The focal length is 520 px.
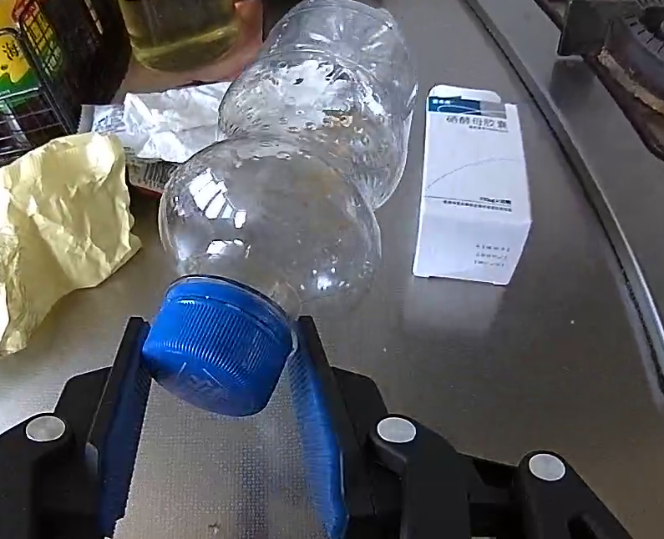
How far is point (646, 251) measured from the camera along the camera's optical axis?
217 millimetres

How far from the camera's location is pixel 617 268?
0.745ft

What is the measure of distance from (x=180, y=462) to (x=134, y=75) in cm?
26.1

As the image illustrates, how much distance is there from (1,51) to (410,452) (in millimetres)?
285

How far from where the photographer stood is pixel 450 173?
20.2 cm

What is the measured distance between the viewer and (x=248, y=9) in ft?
1.167

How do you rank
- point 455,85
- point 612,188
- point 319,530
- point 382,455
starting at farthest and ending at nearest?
1. point 455,85
2. point 612,188
3. point 319,530
4. point 382,455

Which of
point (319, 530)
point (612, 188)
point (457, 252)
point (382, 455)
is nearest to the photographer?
point (382, 455)

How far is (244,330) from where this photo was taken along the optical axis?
3.90 inches

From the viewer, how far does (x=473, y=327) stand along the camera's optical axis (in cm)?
21.5

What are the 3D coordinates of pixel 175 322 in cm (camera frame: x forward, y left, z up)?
(9.7, 3.0, -1.1)

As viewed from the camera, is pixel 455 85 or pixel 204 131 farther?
pixel 455 85

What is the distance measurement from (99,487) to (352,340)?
6.03 inches

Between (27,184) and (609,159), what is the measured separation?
0.293 metres

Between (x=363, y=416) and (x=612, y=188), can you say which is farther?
(x=612, y=188)

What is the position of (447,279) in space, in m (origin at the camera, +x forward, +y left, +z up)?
(0.229, -0.052, -0.005)

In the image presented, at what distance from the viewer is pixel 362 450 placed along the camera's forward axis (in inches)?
3.19

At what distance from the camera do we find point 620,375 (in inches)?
7.79

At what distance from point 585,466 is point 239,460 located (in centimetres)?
13.9

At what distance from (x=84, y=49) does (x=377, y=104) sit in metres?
0.265

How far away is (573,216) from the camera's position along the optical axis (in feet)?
0.803

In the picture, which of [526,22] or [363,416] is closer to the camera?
[363,416]

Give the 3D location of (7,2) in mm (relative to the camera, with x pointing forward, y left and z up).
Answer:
(213, 173, 147)
